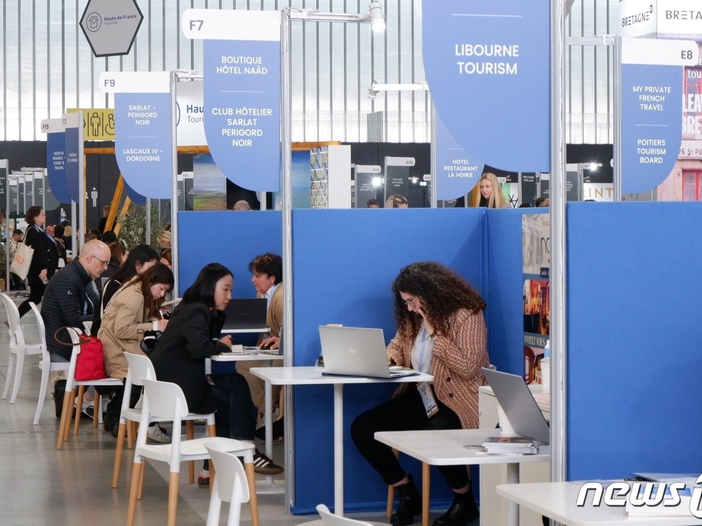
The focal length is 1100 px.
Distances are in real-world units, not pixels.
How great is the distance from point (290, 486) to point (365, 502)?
0.35m

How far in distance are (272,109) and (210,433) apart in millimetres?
1840

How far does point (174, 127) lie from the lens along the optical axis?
7.12 metres

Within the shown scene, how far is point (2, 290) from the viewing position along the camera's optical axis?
18481 mm

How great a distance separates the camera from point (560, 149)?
298cm

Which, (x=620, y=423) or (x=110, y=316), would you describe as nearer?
(x=620, y=423)

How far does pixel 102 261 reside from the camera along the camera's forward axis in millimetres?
7142

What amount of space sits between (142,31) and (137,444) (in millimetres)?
21099

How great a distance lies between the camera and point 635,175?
6.83 metres

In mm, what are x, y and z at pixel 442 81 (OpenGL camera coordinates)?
(252, 498, -3039)

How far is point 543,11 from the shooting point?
3045 mm

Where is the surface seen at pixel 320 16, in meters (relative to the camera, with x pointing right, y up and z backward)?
(-0.15, 1.20, -5.39)

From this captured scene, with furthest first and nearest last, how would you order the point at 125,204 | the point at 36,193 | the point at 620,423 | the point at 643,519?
1. the point at 36,193
2. the point at 125,204
3. the point at 620,423
4. the point at 643,519

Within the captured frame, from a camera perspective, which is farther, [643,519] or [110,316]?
[110,316]

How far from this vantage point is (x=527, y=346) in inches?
179

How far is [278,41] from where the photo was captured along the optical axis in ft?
19.7

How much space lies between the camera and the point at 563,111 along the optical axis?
120 inches

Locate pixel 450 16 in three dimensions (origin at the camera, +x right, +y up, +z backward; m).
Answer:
(0.28, 0.69, -3.10)

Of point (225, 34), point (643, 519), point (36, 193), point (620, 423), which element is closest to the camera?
point (643, 519)

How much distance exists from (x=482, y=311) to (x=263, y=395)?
1.99 metres

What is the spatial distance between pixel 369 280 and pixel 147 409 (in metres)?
1.16

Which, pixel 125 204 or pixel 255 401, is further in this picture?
pixel 125 204

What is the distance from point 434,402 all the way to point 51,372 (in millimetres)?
5742
